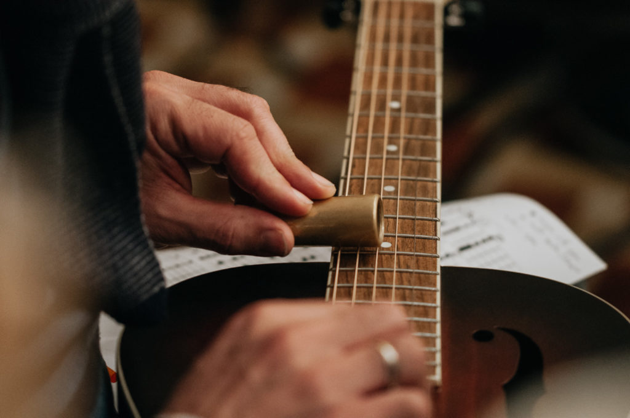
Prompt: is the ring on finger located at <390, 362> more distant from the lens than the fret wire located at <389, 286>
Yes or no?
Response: No

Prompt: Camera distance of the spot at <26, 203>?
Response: From where the picture was taken, the spot at <26, 203> is about 39.2 centimetres away.

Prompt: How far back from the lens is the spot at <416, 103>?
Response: The range from the camera to the spot at <416, 103> is 61.6 centimetres.

